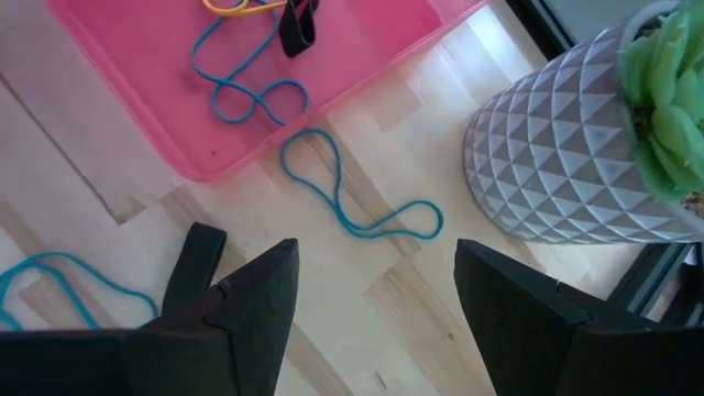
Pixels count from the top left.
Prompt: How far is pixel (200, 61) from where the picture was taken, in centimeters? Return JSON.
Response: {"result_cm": 23.7}

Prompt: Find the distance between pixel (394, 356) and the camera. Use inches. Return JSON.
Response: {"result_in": 9.7}

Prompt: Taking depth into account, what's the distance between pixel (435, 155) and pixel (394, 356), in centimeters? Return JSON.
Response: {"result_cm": 15.1}

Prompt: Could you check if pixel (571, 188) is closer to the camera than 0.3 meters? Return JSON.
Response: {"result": true}

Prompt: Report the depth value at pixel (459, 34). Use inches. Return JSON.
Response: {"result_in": 12.1}

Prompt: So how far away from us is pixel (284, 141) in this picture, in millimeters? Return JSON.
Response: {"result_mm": 247}

